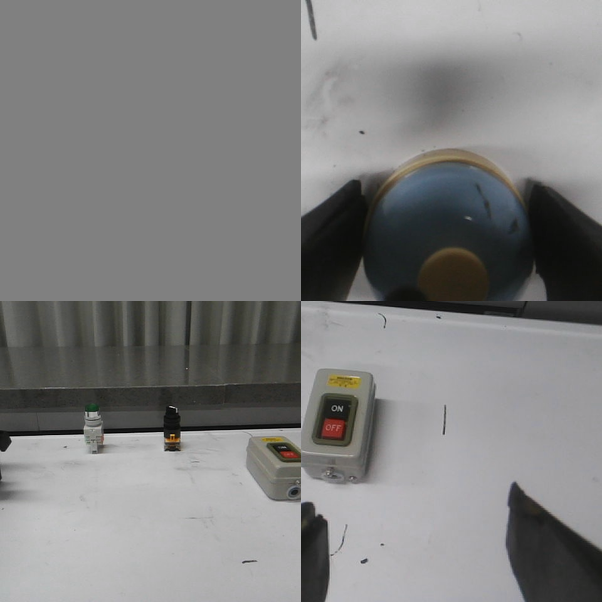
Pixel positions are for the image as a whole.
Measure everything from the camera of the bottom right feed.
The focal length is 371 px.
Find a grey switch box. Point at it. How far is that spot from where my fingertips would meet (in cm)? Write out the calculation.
Where the fingertips would meet: pixel (417, 526), depth ≈ 11.7 cm
Grey switch box: pixel (338, 422), depth ≈ 32.4 cm
Forward = object depth - fingertip depth = 32.4 - 11.7 = 20.7 cm
Right of the fingertips ≈ -6.3 cm
Down from the fingertips ≈ -3.4 cm
Total distance = √(forward² + right² + down²) = √(20.7² + (-6.3)² + (-3.4)²) = 21.9 cm
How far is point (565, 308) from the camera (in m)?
0.47
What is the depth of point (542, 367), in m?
0.44
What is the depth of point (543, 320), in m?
0.48
